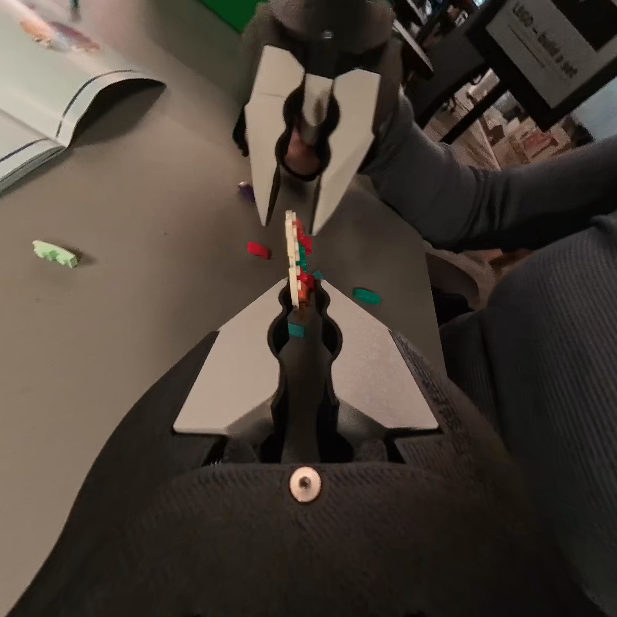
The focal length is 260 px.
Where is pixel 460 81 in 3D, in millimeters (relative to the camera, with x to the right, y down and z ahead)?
(438, -656, 748)

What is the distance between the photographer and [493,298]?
0.937ft

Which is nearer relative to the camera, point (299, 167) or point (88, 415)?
point (88, 415)

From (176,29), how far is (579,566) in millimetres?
544

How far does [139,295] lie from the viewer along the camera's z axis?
0.15m

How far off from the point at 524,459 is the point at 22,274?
0.34 m

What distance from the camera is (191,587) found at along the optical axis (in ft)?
0.13

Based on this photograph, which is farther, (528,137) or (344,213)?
(528,137)

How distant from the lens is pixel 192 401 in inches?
2.75

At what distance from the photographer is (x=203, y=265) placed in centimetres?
17.5

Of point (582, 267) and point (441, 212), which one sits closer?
point (582, 267)

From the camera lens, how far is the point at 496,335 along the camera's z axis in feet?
0.84

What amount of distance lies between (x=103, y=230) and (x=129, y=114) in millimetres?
105

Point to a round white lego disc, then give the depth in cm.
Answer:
(293, 257), 12.0 cm

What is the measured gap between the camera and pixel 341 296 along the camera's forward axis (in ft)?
0.38

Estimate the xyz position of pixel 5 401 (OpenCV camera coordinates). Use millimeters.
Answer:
(-125, 38, 107)

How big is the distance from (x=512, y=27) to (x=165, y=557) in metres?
0.77

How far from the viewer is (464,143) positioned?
3547 mm

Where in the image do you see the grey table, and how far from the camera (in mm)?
(150, 233), 164 mm
